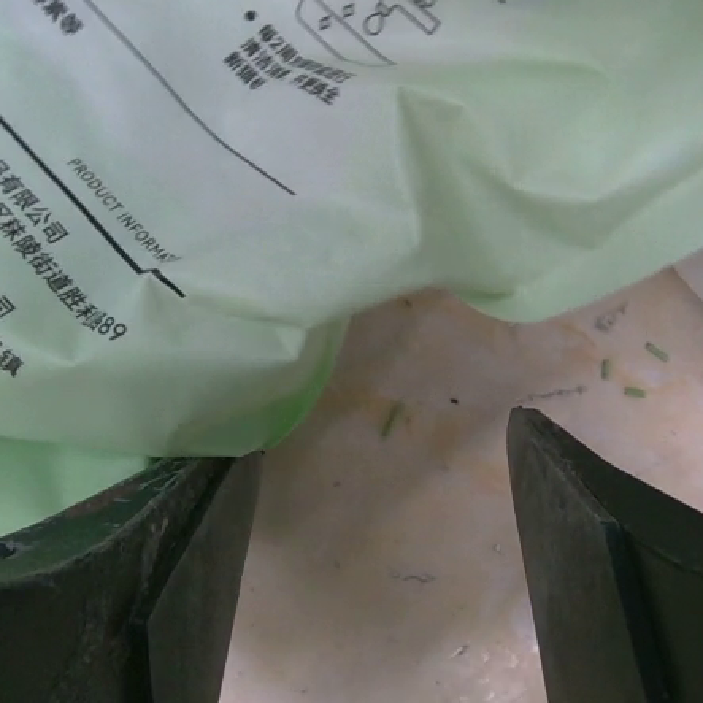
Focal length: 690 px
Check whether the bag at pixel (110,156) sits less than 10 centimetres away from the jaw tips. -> yes
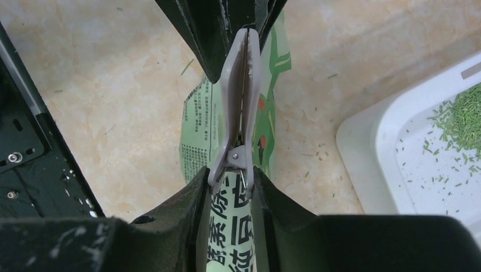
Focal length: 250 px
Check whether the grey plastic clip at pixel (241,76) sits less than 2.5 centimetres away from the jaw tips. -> no
